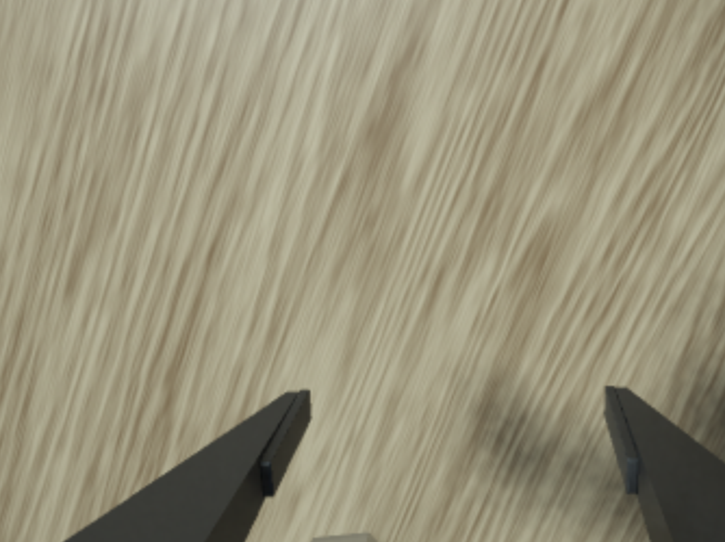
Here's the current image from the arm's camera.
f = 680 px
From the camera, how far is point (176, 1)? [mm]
232

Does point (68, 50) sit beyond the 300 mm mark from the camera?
no

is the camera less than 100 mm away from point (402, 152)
no

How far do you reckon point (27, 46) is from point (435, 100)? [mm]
140

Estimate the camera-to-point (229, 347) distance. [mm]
271

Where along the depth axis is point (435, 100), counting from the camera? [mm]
226

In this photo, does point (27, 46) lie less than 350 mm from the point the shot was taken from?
yes

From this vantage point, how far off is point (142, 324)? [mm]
274

